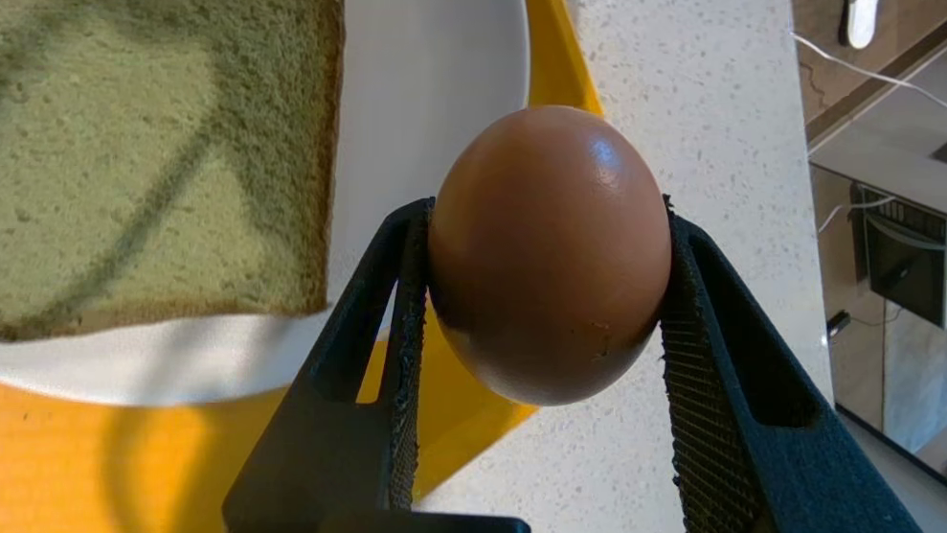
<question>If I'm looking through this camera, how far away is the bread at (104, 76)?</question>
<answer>Roughly 0.149 m.</answer>
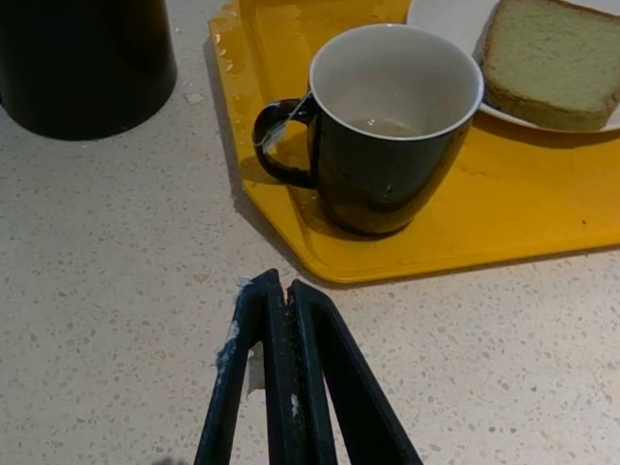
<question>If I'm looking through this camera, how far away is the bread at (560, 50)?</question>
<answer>Roughly 0.441 m.</answer>
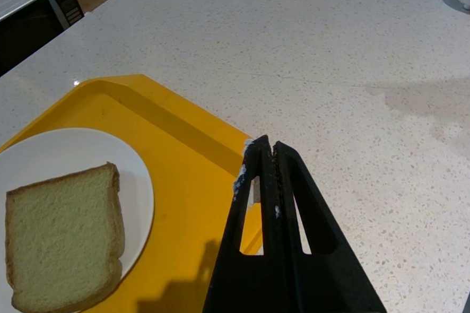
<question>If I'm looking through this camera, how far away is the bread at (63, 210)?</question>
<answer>Roughly 0.339 m.</answer>
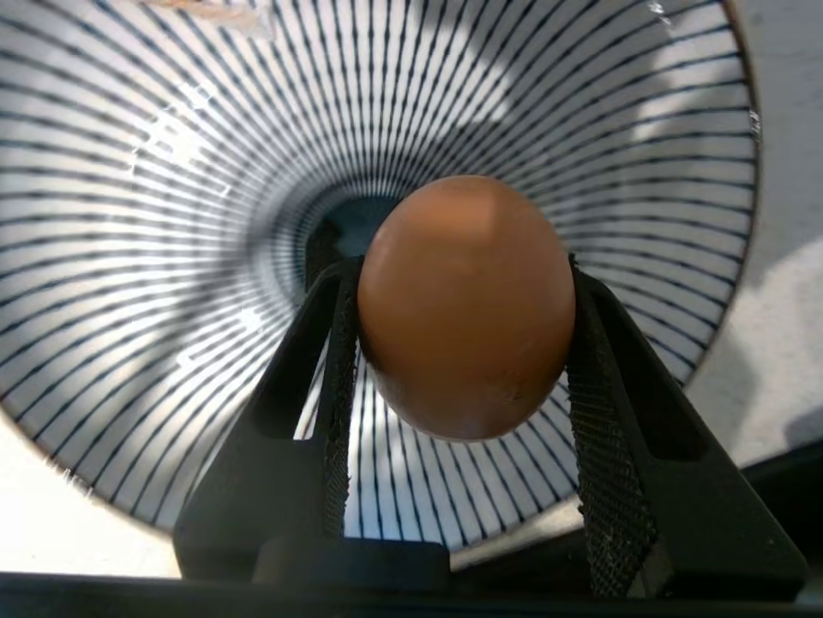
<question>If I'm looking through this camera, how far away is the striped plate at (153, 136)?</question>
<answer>Roughly 0.124 m.</answer>
